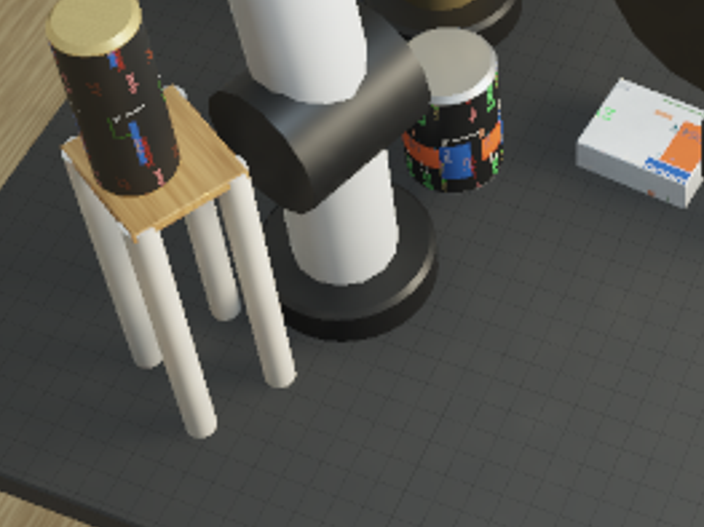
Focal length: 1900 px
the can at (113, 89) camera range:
1.07 m.
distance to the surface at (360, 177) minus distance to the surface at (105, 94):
0.18 m.
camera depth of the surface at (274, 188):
1.24 m.
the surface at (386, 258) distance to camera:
1.34 m.
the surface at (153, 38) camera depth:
1.54 m.
